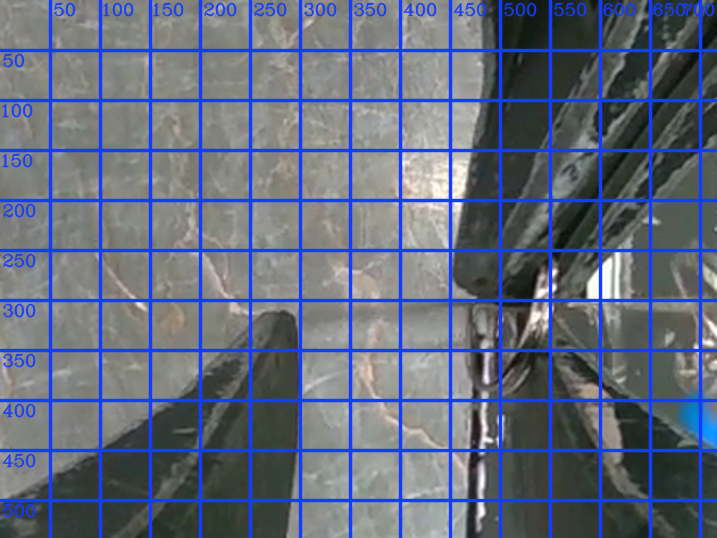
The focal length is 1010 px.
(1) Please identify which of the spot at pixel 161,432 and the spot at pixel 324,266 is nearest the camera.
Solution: spot at pixel 161,432
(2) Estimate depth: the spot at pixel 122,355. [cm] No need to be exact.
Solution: 44
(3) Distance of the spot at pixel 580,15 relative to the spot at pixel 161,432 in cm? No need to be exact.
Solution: 6
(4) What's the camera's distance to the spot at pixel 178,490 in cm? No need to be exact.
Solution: 9
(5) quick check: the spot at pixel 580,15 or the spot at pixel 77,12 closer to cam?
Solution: spot at pixel 580,15
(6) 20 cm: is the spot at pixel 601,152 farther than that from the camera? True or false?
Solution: false
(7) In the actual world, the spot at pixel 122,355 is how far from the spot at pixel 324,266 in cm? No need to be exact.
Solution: 10
